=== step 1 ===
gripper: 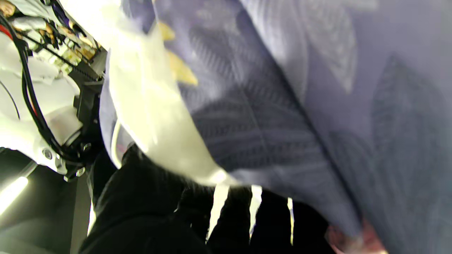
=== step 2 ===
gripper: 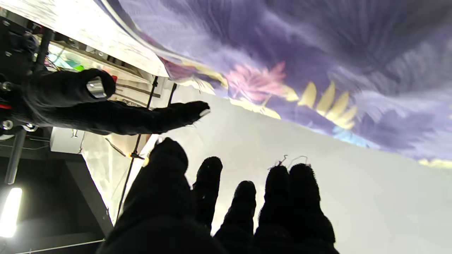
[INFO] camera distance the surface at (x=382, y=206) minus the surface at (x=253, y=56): 0.287 meters.
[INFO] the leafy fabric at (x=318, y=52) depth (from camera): 0.103 meters.
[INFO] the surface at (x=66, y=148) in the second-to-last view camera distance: 0.190 meters.
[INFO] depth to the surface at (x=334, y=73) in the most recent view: 0.115 meters.
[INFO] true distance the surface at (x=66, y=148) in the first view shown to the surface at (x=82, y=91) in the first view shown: 0.060 meters.
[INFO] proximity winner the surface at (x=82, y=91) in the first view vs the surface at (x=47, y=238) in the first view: The surface at (x=82, y=91) in the first view.
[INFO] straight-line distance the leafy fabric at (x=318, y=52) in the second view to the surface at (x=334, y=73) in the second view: 0.021 meters.
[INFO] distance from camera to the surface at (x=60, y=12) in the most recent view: 0.451 meters.
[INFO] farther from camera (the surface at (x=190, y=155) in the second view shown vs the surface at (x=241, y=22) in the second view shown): The surface at (x=190, y=155) in the second view shown.
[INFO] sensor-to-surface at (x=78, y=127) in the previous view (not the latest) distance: 0.195 meters.
